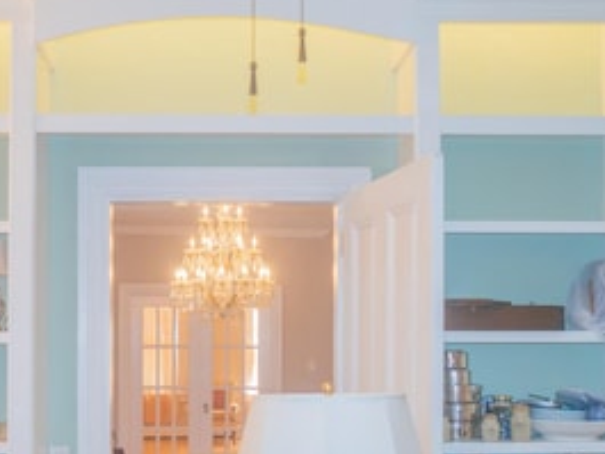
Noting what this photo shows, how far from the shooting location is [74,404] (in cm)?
328

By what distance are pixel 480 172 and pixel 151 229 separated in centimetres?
564

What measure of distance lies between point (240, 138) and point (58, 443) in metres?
1.34

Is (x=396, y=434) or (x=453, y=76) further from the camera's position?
(x=453, y=76)

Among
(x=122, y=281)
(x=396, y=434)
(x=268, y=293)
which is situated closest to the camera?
(x=396, y=434)

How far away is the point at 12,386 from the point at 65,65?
128 cm

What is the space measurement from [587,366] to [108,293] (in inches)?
70.6

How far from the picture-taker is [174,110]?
3479mm

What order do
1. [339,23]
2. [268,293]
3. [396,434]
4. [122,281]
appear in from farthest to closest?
[122,281] → [268,293] → [339,23] → [396,434]

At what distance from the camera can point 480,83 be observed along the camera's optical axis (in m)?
3.54

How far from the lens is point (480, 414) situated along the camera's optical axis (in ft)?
9.99

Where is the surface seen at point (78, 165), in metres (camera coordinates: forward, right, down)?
(3.40, -0.85, -0.23)

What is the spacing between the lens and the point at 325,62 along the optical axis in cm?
357

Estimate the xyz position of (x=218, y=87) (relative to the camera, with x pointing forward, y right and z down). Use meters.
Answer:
(3.50, -0.33, -0.52)

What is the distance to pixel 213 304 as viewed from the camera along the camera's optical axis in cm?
665

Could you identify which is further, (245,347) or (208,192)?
(245,347)

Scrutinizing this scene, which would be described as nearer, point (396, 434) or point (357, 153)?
point (396, 434)

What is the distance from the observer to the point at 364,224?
3137mm

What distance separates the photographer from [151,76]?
3.49m

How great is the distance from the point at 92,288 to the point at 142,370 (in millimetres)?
5589

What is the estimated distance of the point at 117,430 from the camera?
8.48 metres

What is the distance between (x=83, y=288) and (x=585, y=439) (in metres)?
1.83

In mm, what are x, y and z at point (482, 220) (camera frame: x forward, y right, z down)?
(3341, 641, -17)
